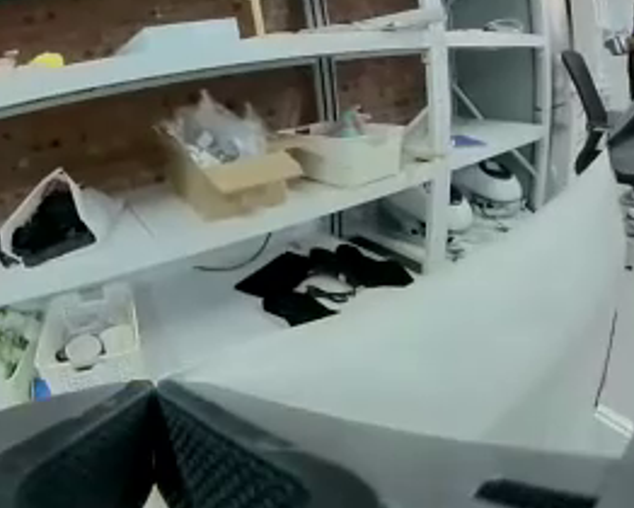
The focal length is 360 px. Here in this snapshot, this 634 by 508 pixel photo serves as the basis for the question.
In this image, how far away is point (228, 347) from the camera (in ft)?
3.575

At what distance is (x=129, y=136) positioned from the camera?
1182 mm

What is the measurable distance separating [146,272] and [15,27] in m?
1.077

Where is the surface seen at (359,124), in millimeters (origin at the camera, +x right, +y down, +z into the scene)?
(152, -408, 1197)

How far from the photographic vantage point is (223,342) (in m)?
1.109

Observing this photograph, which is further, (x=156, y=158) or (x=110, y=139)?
(x=156, y=158)

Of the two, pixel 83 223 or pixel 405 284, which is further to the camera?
pixel 405 284

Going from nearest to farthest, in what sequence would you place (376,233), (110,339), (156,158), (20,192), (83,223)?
(83,223) → (110,339) → (20,192) → (156,158) → (376,233)

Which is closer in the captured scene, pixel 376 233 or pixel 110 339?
pixel 110 339

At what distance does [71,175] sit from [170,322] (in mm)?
661

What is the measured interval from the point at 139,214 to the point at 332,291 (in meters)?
0.726

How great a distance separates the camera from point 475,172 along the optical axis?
1889mm

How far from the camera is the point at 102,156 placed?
1.138 meters

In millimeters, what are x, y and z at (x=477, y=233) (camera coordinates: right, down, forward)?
(715, -79, 1727)

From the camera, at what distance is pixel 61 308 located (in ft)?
2.864

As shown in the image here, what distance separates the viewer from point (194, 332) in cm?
113.3

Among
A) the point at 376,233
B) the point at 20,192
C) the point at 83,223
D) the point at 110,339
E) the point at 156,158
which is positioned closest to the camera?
the point at 83,223

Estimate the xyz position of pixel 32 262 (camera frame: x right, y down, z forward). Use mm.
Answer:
(-605, 36, 633)

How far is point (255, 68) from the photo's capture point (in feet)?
4.608

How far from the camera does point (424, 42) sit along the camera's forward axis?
1082 millimetres

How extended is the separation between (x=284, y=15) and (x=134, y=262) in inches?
51.24

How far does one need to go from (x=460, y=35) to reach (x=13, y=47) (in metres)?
1.558

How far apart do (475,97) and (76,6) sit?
2.091 meters
